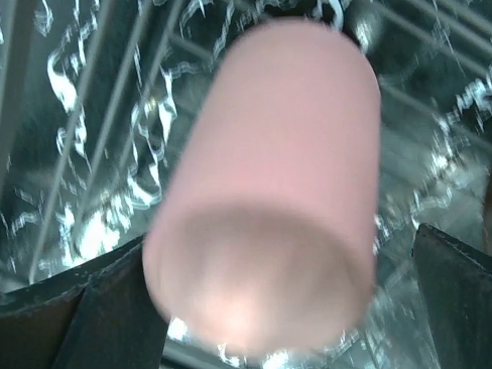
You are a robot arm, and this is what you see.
Prompt: With pixel x increasing to the right, is the dish rack located at <485, 31>'s x-coordinate minus the image centre's x negative or positive?
Response: Positive.

Prompt: Dragging the dish rack located at <485, 31> to the left in the image: toward the centre or away from the centre?
Response: Toward the centre.

